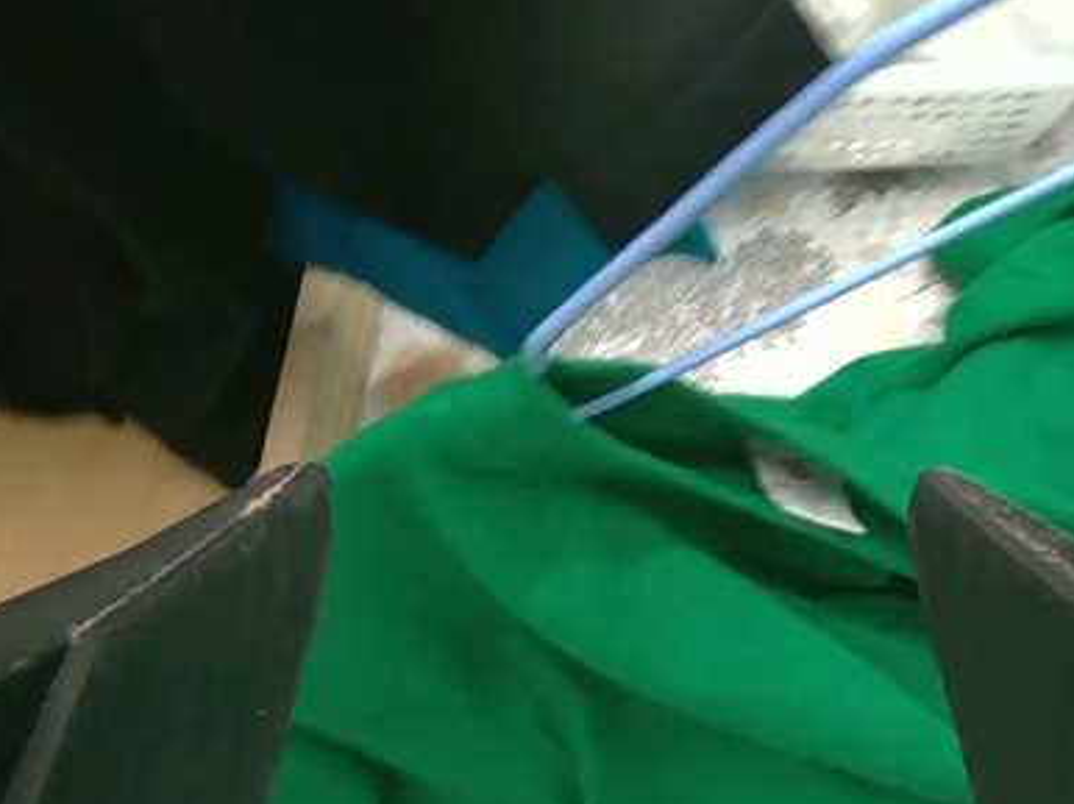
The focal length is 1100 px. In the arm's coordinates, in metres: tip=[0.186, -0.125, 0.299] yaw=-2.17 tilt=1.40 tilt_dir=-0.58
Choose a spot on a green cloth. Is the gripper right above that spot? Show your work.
Green cloth: at (580, 713)
Where the gripper would land: (660, 709)
Offset right in the picture: about -0.028 m
Offset up in the picture: about 0.015 m
Picture right, in the arm's axes = (cos(yaw), sin(yaw)) = (cos(-2.17), sin(-2.17)) = (-0.564, -0.826)
Picture up, in the arm's axes = (-sin(yaw), cos(yaw)) = (0.826, -0.564)
Move = offset right * picture right + offset up * picture up = -0.028 * (-0.564, -0.826) + 0.015 * (0.826, -0.564) = (0.028, 0.015) m
Target = tip + move = (0.186, -0.125) + (0.028, 0.015) = (0.214, -0.110) m
Length of the move = sqrt(0.028^2 + 0.015^2) = 0.032 m
Lined up (within 0.02 m)? 0.032 >= 0.02, so no
